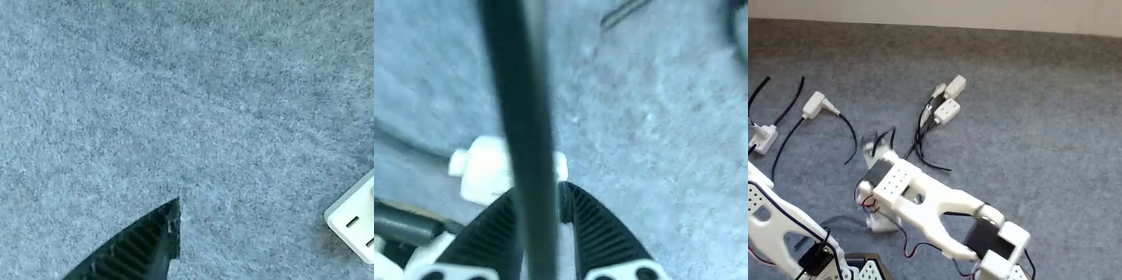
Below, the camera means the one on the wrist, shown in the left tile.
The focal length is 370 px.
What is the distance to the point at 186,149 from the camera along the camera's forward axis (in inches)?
8.33

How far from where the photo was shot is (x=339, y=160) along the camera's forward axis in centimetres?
18.8

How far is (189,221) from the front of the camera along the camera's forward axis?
20.8 cm

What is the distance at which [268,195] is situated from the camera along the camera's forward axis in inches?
7.74

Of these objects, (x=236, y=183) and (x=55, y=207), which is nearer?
(x=236, y=183)

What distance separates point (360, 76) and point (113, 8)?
146 mm

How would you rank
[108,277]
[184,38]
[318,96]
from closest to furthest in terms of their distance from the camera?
[108,277]
[318,96]
[184,38]

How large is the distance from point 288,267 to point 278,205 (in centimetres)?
3.2

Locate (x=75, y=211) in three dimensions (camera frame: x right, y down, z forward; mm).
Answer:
(-68, 44, 229)

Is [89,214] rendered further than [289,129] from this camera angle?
Yes

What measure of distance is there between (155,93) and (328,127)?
9.7cm

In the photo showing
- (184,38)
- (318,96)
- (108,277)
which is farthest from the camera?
(184,38)

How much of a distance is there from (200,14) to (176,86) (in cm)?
4.2

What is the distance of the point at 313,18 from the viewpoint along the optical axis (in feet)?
0.64

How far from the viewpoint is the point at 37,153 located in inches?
9.44

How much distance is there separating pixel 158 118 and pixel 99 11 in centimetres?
7.7

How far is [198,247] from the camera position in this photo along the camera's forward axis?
0.21 meters

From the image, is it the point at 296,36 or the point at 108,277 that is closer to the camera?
the point at 108,277

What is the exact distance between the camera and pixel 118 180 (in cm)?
22.3

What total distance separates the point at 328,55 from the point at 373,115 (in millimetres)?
38

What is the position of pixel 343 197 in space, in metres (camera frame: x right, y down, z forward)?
(0.076, 0.028, 0.179)

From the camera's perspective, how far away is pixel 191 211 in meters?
0.21

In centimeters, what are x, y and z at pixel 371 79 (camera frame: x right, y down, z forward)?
(9.2, -3.0, 18.6)
